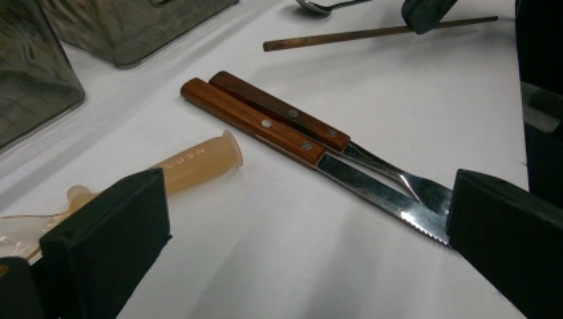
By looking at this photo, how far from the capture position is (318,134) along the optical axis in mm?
168

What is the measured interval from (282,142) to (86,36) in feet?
0.51

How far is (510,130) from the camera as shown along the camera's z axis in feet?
0.67

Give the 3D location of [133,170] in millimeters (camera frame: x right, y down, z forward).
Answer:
(-78, 6, 151)

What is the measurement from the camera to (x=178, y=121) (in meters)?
0.18

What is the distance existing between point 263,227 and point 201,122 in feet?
0.26

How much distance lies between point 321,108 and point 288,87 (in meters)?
0.03

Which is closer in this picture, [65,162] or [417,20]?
[65,162]

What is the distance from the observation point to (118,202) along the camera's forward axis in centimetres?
6.6

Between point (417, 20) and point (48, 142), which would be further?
point (417, 20)

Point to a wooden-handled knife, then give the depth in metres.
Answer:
(266, 125), 0.168 metres

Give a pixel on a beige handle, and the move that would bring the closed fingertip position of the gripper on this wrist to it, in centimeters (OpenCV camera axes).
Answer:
(197, 162), offset (-5.1, -0.6, 2.9)

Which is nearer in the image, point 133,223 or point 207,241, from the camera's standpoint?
point 133,223

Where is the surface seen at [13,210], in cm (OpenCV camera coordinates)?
(-12.3, 2.3, 13.2)

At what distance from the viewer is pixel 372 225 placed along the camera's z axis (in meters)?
0.15

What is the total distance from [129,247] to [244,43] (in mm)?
206

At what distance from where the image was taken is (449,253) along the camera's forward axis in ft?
0.46

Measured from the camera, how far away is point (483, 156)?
186mm

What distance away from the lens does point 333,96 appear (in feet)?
0.68
